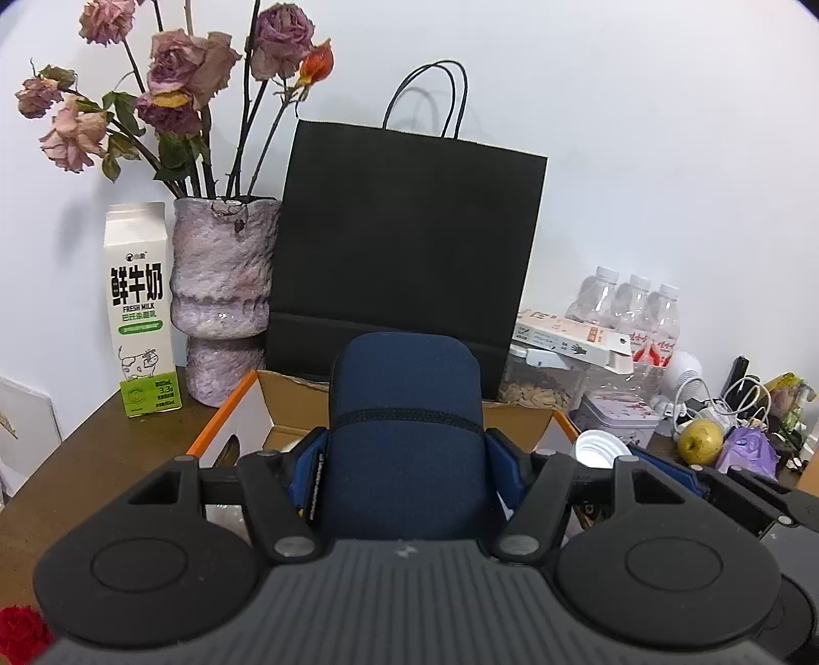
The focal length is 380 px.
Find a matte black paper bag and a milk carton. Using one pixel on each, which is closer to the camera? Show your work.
Matte black paper bag: pixel (402, 231), depth ≈ 35.3 cm
Milk carton: pixel (137, 294), depth ≈ 31.4 cm
Depths: 31.4 < 35.3
Closer to the camera: milk carton
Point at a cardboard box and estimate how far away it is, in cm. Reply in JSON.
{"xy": [595, 345], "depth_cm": 37.1}
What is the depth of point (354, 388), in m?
0.149
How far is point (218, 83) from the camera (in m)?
0.232
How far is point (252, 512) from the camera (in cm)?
6.9
